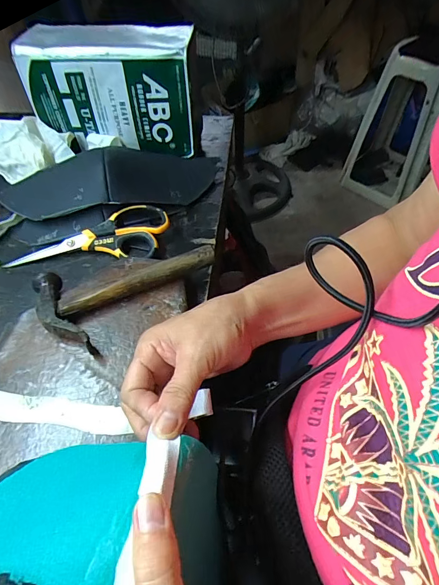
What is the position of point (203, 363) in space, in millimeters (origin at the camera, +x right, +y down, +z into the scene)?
(-11, 49, 242)

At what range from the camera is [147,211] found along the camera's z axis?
1.491 feet

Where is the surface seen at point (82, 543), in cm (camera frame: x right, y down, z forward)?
(-6.8, 12.4, 17.4)

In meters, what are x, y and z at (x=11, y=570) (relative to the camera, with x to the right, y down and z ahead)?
(-0.100, 0.134, 0.170)

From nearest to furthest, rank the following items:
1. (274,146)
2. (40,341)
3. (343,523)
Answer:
(343,523) → (40,341) → (274,146)

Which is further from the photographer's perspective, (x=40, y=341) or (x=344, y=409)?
(x=40, y=341)

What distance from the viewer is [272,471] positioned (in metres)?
0.30

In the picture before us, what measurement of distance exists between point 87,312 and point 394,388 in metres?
0.28

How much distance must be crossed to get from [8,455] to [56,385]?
0.201ft

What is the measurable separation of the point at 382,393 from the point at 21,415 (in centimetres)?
27.8

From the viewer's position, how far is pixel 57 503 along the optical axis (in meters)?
0.20

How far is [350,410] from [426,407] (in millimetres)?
62

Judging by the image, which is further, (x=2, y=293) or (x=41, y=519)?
(x=2, y=293)

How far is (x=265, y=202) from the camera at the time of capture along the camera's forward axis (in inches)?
61.60

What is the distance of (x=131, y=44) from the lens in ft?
1.50

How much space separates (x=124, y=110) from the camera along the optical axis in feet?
1.63

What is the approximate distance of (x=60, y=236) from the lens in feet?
1.49

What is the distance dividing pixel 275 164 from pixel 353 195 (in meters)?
0.42

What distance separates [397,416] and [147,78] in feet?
1.59

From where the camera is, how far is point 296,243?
4.696 feet

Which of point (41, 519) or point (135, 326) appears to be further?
point (135, 326)

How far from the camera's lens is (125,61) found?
45.5cm

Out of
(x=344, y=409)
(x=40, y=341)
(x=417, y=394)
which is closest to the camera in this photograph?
(x=417, y=394)
